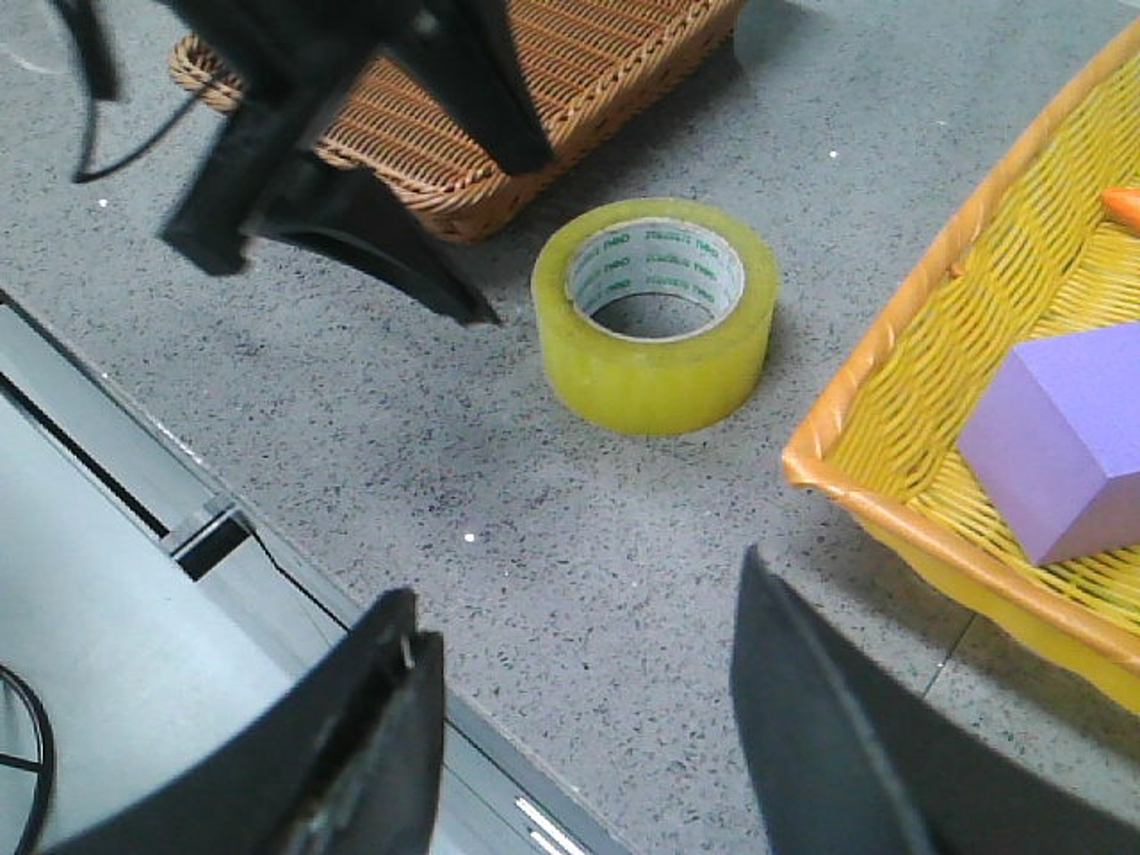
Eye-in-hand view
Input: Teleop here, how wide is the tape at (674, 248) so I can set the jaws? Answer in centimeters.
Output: 10.1 centimeters
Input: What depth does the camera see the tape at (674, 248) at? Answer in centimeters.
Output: 43.3 centimeters
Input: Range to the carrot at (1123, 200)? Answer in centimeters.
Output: 44.0 centimeters
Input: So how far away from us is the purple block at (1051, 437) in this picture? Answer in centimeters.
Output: 30.5 centimeters
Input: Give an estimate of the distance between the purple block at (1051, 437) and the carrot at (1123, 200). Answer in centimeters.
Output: 20.9 centimeters
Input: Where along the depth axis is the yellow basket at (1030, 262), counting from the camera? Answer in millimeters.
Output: 414 millimeters
